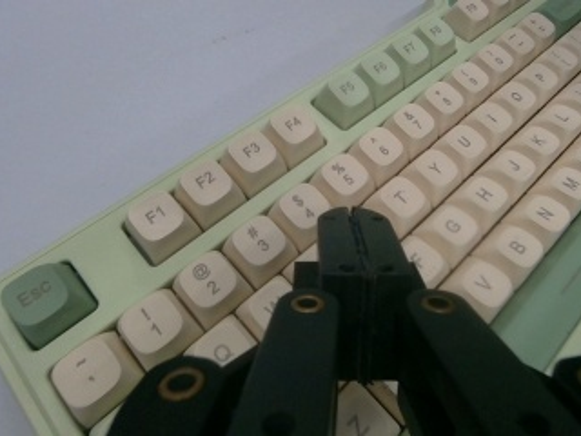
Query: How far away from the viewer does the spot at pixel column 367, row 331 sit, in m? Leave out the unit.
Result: 0.076
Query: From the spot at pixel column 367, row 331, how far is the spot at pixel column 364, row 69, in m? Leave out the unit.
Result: 0.117
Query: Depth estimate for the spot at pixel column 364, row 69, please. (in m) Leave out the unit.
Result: 0.158
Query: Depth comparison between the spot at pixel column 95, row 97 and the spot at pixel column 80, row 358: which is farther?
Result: spot at pixel column 95, row 97
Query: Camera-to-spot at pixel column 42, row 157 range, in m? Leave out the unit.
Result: 0.187
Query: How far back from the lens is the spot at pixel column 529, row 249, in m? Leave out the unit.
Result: 0.125
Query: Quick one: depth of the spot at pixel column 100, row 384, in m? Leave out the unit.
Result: 0.102
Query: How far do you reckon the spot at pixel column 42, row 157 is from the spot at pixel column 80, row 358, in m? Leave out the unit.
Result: 0.121
